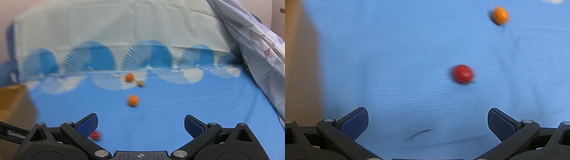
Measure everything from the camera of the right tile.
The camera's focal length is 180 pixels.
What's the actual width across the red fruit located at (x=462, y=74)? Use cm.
3.4 cm
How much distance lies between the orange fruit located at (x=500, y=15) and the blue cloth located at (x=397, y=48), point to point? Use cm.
22.2 cm
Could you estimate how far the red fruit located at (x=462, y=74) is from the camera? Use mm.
280 mm
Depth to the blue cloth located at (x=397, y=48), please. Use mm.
316 mm
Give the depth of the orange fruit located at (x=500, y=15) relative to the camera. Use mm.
356 mm
